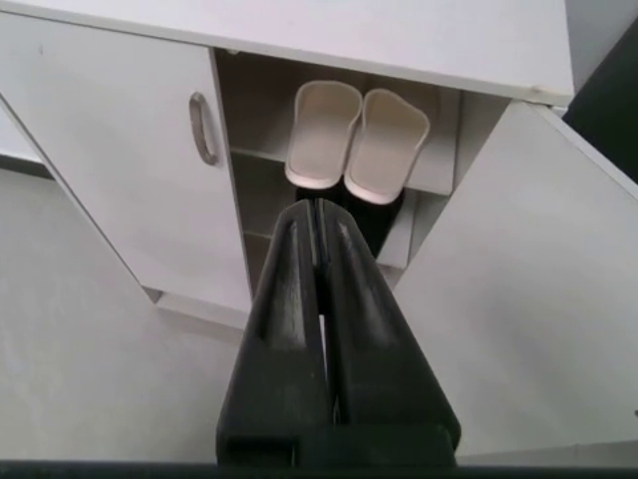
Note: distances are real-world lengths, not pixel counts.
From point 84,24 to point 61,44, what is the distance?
44 millimetres

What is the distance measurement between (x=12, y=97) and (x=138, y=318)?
78.7 cm

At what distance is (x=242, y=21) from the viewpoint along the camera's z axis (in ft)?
1.242

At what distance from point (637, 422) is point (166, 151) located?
565mm

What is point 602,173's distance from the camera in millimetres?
343

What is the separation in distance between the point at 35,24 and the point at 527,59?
1.457ft

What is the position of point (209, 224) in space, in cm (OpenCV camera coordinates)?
(-17.2, -2.4, 67.0)

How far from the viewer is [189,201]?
2.030 feet

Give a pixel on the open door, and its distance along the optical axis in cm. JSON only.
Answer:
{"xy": [552, 278], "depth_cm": 43.8}

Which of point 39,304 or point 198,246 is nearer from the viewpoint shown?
point 198,246

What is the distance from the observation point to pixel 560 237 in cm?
40.6

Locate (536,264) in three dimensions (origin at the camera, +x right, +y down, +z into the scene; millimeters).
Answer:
(213, 24, 446)

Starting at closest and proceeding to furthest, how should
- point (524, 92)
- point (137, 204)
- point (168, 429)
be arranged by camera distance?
point (524, 92) < point (137, 204) < point (168, 429)

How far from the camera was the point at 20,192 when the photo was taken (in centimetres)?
128.9

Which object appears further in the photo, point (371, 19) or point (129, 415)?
point (129, 415)

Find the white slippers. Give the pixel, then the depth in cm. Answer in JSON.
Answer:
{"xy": [384, 149], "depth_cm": 61.2}

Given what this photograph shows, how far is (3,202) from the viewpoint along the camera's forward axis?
1.271m

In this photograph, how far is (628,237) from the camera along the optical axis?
349 mm

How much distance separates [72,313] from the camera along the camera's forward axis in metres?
1.148
